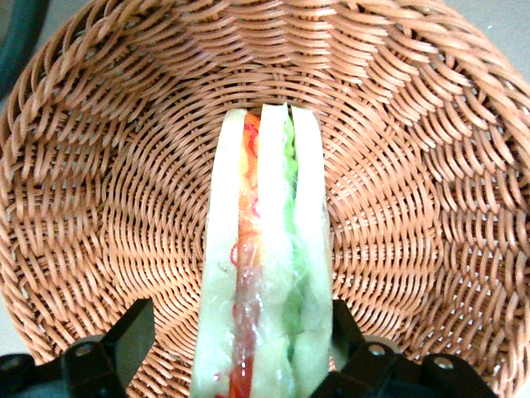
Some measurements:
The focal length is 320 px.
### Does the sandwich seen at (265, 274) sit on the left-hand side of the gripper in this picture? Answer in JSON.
{"result": false}

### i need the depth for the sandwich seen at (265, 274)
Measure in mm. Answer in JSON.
{"result_mm": 127}

